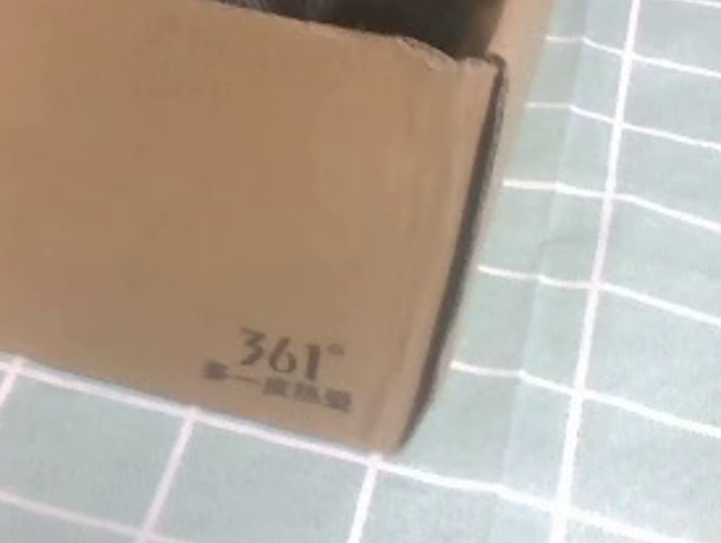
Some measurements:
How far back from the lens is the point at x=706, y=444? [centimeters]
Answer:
42.5
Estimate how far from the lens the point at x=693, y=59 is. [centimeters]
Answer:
54.9
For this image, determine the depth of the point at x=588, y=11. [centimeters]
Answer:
56.3
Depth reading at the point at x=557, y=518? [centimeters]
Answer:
40.2
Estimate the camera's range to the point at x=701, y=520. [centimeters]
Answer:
40.7
